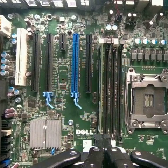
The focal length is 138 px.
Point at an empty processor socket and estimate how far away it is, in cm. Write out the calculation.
Position in the image: (148, 99)
Edges: (148, 74), (148, 128)
Apparent size = 128 - 74 = 54 px
True size ~ 8.4 cm
Distance = focal length * true size / apparent size = 138 * 8.4 / 54 = 21.5 cm
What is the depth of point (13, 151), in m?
0.212
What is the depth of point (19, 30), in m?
0.204
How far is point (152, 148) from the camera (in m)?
0.217
